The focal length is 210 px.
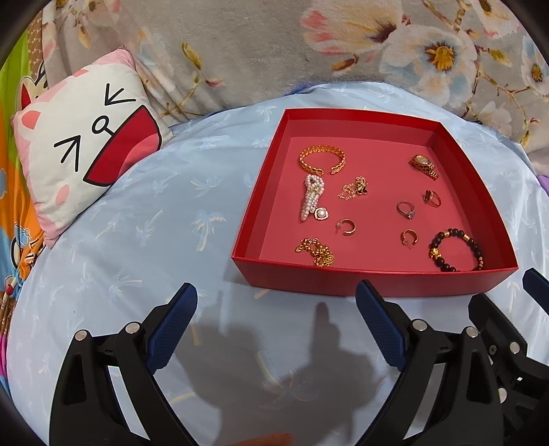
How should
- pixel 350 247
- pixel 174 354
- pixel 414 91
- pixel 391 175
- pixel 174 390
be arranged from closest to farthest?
1. pixel 174 390
2. pixel 174 354
3. pixel 350 247
4. pixel 391 175
5. pixel 414 91

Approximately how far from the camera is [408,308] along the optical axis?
0.133 m

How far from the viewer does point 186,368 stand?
0.402 ft

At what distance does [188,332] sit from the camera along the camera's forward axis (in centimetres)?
14.3

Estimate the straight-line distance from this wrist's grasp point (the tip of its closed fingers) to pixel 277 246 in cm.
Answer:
6.1

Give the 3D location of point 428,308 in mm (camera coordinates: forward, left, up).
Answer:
(129, -126, -70)

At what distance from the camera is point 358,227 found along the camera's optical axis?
190 mm

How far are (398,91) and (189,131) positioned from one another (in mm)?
412

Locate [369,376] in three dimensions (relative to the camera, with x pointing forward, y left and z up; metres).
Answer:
(0.106, -0.065, -0.106)

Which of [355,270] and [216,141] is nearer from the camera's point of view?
[355,270]

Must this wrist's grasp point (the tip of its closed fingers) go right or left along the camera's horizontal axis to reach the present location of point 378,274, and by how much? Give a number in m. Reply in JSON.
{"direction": "right", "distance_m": 0.062}

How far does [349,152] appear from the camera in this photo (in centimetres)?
26.2

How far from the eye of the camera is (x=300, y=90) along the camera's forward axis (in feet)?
1.172

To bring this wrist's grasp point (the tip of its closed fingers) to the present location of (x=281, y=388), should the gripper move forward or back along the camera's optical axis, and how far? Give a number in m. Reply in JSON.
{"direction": "back", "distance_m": 0.020}

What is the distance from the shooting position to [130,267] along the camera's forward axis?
19.2 centimetres

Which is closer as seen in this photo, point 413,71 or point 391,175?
point 391,175

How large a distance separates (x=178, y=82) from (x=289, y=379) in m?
0.525

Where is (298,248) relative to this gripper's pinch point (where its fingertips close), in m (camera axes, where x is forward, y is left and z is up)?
(0.054, -0.021, 0.012)

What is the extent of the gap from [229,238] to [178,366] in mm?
130

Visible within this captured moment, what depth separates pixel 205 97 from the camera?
0.383m

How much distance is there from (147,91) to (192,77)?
0.157m

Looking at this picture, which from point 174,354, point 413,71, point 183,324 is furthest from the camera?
point 413,71

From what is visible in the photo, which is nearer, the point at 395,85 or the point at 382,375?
the point at 382,375

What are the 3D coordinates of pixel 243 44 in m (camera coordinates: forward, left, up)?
(0.278, 0.057, 0.323)

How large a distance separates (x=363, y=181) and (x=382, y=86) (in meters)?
0.235

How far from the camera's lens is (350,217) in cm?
19.9

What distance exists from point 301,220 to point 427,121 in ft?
0.812
